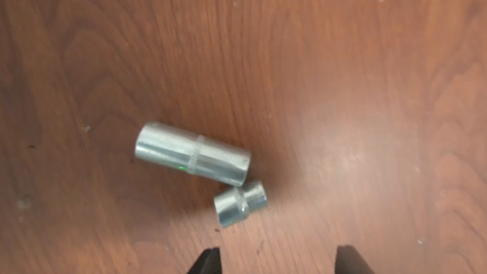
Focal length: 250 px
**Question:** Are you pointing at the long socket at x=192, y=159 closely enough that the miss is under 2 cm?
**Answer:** no

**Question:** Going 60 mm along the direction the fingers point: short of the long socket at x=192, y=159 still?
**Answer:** no

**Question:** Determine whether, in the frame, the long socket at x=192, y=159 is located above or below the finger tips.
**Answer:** above

